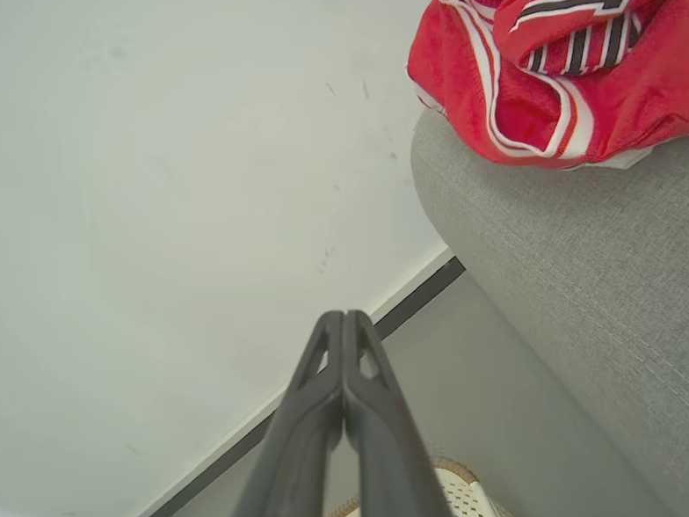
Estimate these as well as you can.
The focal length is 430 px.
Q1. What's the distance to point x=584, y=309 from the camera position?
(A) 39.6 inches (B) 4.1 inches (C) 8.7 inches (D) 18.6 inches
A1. C

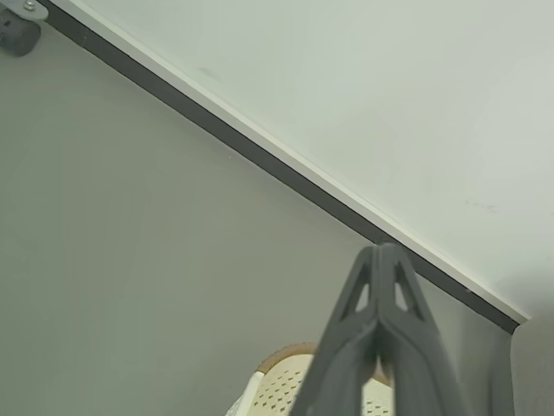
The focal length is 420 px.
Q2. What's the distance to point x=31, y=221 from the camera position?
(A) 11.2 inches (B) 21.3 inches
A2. B

